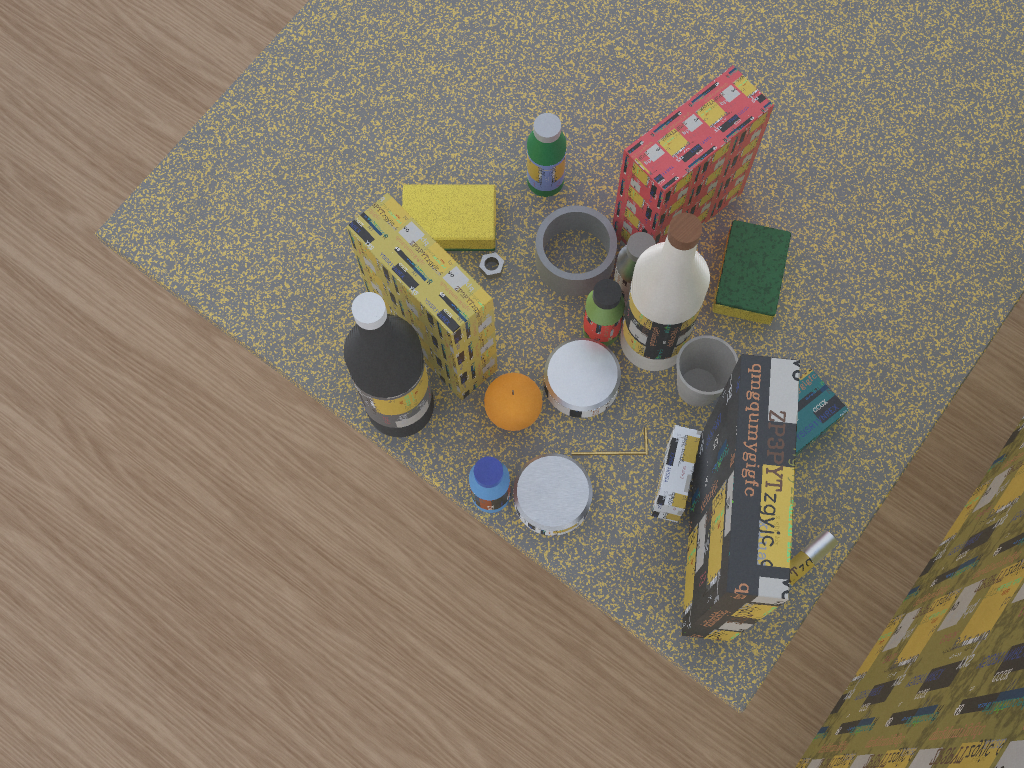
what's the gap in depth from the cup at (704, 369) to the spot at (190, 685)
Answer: Relative to the cup at (704, 369), the spot at (190, 685) is further back by 2.1 ft.
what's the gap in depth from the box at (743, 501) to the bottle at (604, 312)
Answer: Relative to the box at (743, 501), the bottle at (604, 312) is further back by 0.9 ft.
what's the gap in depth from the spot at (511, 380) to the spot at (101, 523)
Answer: Relative to the spot at (511, 380), the spot at (101, 523) is further back by 2.6 ft.
